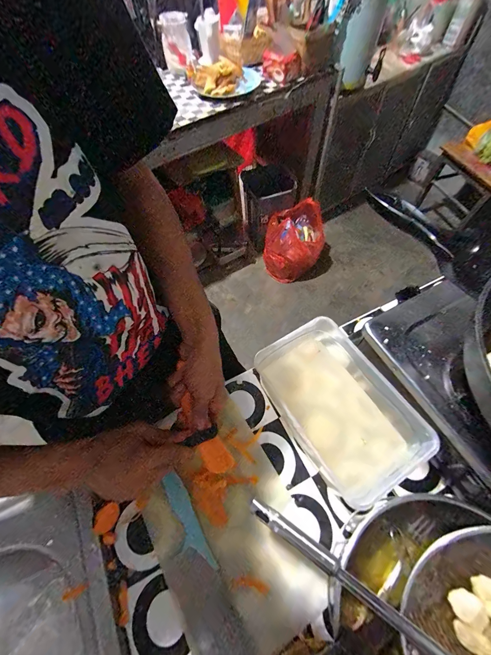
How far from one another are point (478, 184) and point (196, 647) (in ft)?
6.235

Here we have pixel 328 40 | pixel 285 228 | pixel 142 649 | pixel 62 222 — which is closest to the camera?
pixel 62 222

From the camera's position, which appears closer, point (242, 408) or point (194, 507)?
point (194, 507)

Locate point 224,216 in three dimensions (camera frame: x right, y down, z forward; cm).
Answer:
(-10.3, -55.2, 137.4)

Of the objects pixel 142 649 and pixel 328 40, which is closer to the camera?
pixel 142 649

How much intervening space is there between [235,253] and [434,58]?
1231 mm

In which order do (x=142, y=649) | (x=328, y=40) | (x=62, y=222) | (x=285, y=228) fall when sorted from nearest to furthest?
(x=62, y=222) < (x=142, y=649) < (x=328, y=40) < (x=285, y=228)

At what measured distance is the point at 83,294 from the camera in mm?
259

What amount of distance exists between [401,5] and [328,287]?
1277mm

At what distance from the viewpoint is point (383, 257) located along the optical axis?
1.629 metres

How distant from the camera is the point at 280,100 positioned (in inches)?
40.96

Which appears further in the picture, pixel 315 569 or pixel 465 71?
pixel 465 71

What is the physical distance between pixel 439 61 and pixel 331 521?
189.1cm

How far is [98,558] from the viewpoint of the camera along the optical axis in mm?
370

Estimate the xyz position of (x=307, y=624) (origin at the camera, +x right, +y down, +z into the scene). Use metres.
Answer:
(0.076, 0.364, 0.338)

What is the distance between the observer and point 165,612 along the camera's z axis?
0.349m

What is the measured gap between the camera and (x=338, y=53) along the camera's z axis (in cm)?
100.8

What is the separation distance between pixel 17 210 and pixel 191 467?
37.8cm

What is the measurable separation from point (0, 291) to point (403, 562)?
1.635 ft

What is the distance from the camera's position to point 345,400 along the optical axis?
18.08 inches

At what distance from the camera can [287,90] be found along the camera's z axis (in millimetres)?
1027

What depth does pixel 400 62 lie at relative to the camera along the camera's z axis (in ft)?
4.351

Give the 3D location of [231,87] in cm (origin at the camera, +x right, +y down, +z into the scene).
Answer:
(-4.9, -84.8, 97.6)
